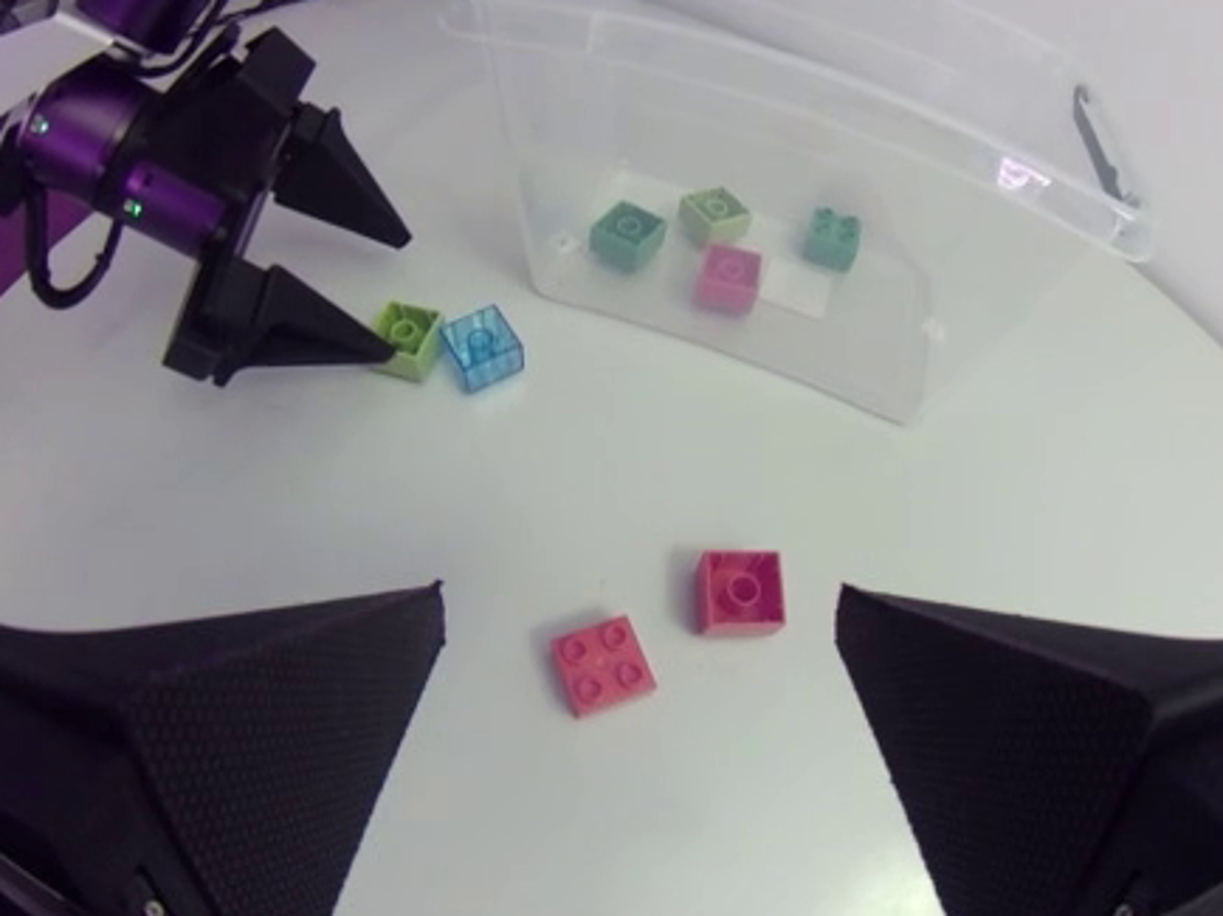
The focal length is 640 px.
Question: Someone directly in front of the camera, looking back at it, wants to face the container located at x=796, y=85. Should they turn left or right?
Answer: left

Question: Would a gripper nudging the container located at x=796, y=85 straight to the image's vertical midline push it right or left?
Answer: left

